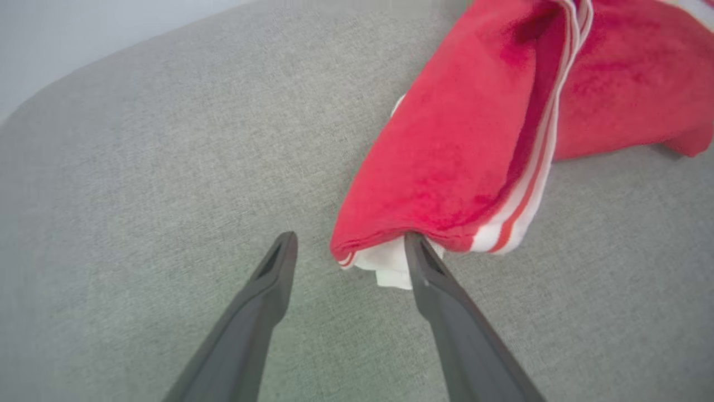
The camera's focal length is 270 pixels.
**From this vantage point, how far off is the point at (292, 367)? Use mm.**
145 millimeters

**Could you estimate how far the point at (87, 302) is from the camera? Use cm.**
16.2 centimeters

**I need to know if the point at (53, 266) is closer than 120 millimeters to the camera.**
No

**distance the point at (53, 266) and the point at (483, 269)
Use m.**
0.280 meters

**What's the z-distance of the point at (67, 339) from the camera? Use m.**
0.156 meters

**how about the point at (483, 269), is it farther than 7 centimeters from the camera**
Yes

